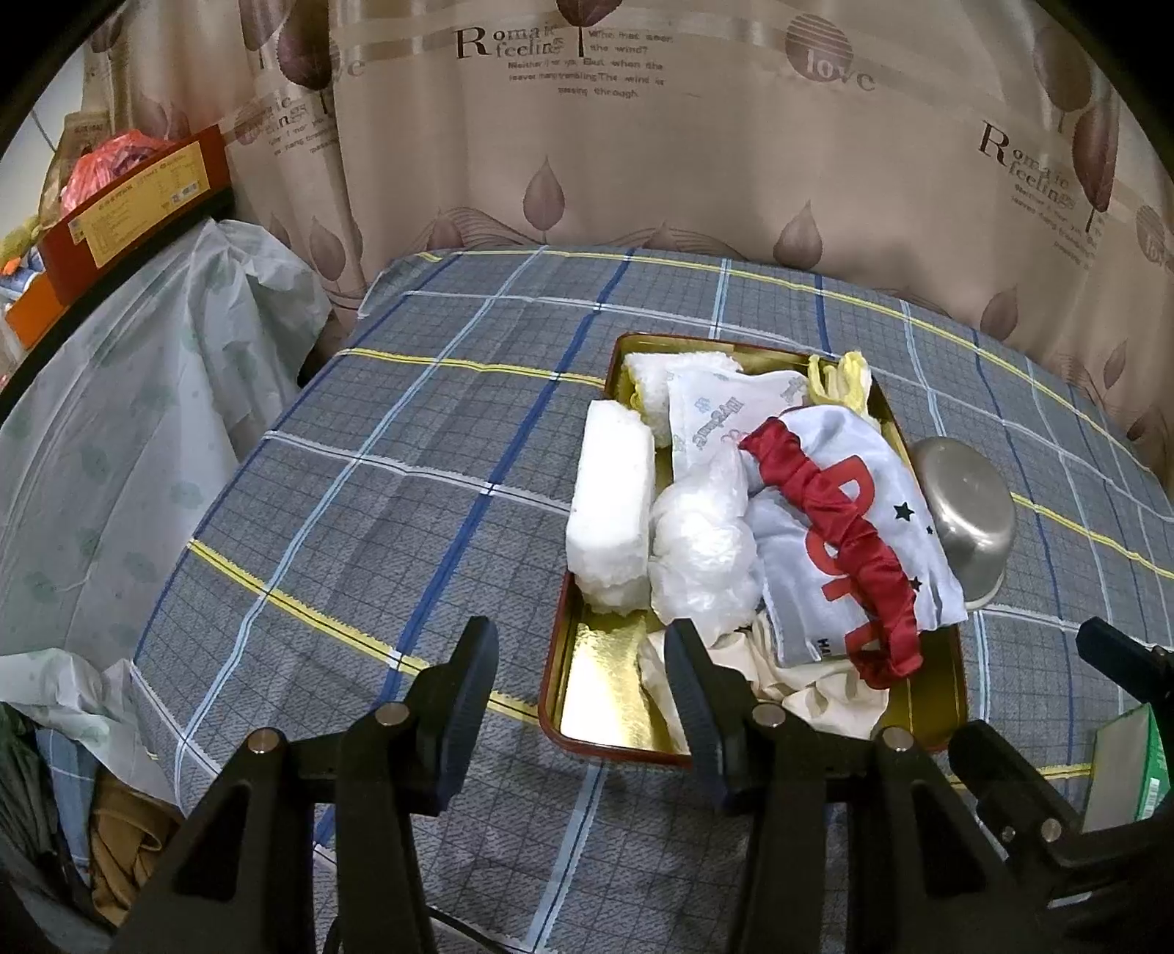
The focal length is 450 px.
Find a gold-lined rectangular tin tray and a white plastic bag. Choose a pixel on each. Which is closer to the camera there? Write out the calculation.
Gold-lined rectangular tin tray: at (596, 707), depth ≈ 17.9 cm
White plastic bag: at (703, 568), depth ≈ 15.8 cm
Compare the depths: 15.8 < 17.9
Answer: white plastic bag
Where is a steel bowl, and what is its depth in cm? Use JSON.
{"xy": [963, 511], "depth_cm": 18.7}
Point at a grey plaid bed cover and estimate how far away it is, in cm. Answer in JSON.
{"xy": [401, 505], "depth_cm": 25.2}
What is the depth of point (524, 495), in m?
0.253
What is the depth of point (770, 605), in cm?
16.8
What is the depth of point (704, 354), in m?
0.239
